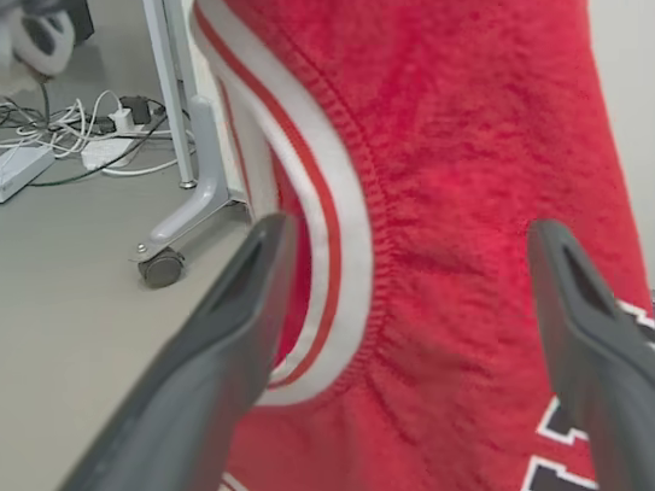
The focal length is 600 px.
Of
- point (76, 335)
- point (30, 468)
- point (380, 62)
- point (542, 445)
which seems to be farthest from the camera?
point (76, 335)

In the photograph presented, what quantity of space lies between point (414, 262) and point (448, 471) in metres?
0.06

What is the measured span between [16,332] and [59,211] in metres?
0.32

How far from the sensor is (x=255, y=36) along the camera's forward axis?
0.13 metres

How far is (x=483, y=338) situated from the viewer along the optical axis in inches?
5.59

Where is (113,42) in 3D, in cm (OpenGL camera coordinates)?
(-69.7, 67.0, -200.4)

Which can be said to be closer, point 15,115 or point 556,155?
point 556,155

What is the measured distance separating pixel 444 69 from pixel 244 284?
66 mm

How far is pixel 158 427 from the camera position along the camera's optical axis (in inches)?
2.75

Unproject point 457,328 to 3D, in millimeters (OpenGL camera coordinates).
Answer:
(32, -20, -142)

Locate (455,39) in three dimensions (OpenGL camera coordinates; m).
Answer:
(0.027, 0.044, -0.120)

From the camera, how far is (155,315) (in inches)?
34.90

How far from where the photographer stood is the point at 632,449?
6.4 cm

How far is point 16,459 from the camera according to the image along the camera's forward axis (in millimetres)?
717

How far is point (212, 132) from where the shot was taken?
3.120ft

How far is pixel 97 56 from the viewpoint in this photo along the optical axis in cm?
193.1

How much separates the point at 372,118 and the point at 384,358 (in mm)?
64

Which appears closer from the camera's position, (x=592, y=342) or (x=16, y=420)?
(x=592, y=342)

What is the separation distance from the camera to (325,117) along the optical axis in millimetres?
129

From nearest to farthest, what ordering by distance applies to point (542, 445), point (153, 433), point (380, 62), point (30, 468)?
point (153, 433)
point (380, 62)
point (542, 445)
point (30, 468)

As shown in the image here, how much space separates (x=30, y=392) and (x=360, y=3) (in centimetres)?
80.2

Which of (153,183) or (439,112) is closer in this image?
(439,112)

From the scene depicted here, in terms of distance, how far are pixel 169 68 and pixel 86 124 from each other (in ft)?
1.39
